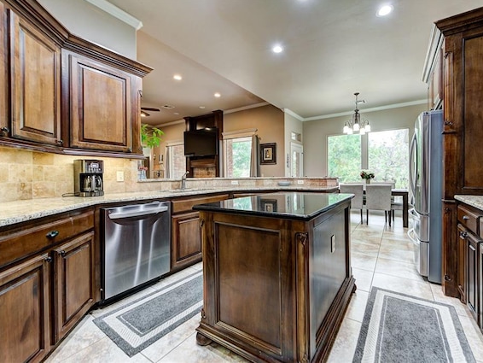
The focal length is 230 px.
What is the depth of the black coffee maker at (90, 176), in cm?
219.7
